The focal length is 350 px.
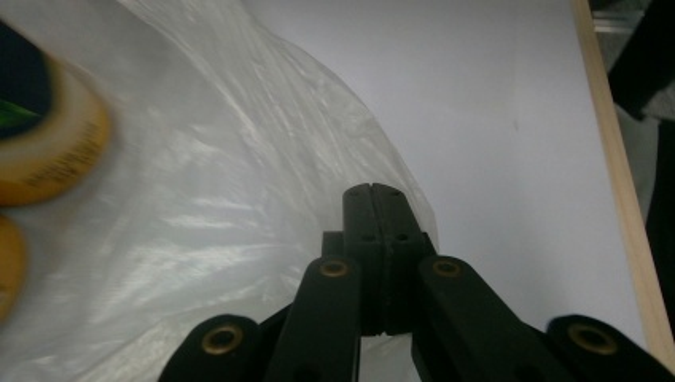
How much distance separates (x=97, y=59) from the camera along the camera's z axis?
17.1 cm

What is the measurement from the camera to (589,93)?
177 millimetres

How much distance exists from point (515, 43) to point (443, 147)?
84 millimetres

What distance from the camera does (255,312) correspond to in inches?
4.03

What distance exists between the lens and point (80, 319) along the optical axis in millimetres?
102

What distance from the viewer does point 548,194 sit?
0.493 ft

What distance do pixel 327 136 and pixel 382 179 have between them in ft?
0.087

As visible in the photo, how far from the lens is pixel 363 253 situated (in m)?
0.079

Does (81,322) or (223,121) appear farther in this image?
(223,121)

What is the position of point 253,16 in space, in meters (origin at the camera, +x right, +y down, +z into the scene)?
(-0.043, -0.090, 0.177)

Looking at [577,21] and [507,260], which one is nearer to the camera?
[507,260]

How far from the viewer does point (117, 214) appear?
12.8 cm

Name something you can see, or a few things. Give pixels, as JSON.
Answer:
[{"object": "film", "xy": [239, 207]}]

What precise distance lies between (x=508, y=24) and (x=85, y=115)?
0.220 m

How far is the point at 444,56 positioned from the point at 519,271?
11.5 cm

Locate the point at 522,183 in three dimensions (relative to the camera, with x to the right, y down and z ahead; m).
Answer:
(0.082, -0.003, 0.153)

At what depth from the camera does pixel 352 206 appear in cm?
9.5

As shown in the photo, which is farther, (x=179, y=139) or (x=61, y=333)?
(x=179, y=139)
